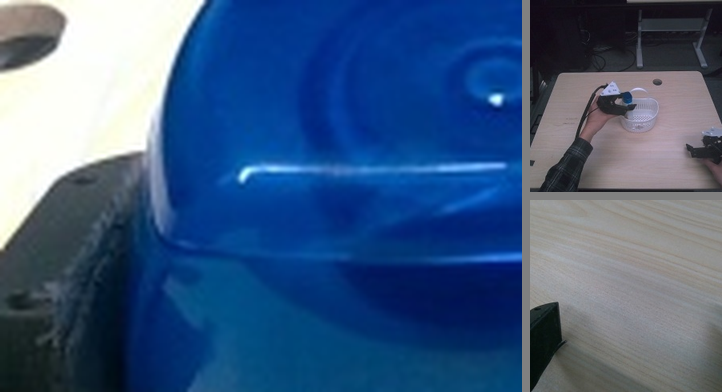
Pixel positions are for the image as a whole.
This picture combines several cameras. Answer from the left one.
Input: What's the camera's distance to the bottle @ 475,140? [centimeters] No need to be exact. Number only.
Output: 6
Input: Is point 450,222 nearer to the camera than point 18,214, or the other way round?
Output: point 450,222
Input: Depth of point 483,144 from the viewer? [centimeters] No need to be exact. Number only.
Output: 6
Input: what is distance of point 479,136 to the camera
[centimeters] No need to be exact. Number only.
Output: 6
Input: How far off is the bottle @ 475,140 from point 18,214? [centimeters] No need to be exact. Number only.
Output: 27
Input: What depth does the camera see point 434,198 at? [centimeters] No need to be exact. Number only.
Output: 6
